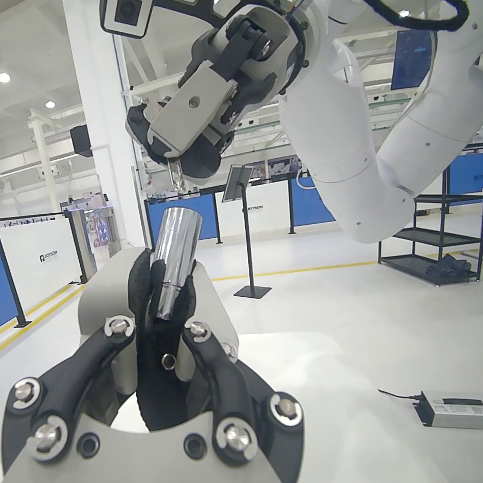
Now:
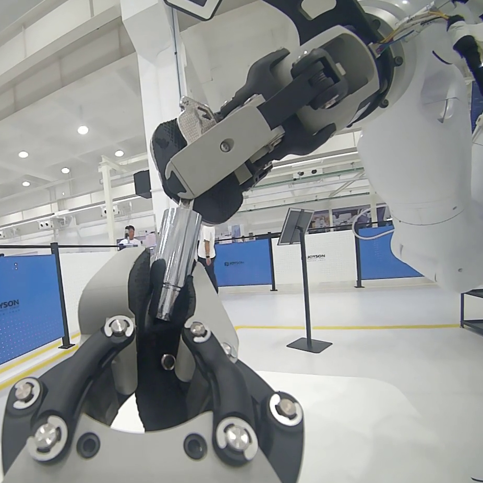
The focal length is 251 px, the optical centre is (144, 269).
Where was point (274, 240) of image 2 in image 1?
[217, 195]
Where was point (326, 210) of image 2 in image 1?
[262, 161]
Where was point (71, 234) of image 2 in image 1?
[7, 202]
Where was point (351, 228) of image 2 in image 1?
[284, 178]
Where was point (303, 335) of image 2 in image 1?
[247, 283]
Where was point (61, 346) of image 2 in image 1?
[16, 325]
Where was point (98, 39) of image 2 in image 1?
out of view
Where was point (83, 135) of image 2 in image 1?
[5, 84]
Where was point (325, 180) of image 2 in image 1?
[261, 130]
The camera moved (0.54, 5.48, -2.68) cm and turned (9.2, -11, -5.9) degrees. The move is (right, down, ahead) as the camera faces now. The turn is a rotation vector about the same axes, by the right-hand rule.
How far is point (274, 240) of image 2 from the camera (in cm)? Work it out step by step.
Same point in image 1: (217, 195)
Lens distortion: small
Without the rotation = (217, 195) rotated by (-9.2, 11, 5.9) degrees = (275, 244)
Parallax in y = 244 - 240 = 4 px, too small to triangulate
Estimated depth: about 484.9 cm
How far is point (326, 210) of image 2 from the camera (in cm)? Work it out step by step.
Same point in image 1: (262, 161)
Lens distortion: too large to triangulate
Estimated depth: about 530.8 cm
